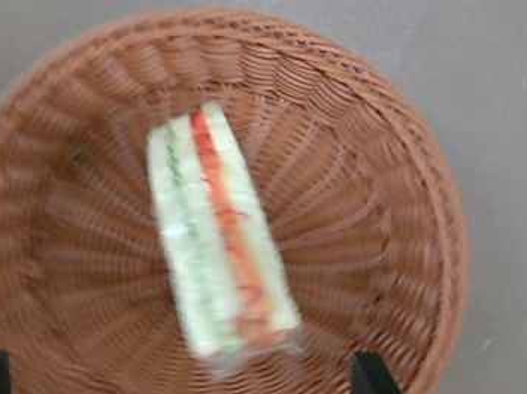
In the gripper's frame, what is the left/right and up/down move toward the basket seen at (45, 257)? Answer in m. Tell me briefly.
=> You'd move 0.100 meters left and 0.031 meters down.
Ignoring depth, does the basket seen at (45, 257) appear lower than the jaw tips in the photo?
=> No.
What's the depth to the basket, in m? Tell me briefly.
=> Depth: 0.358 meters.
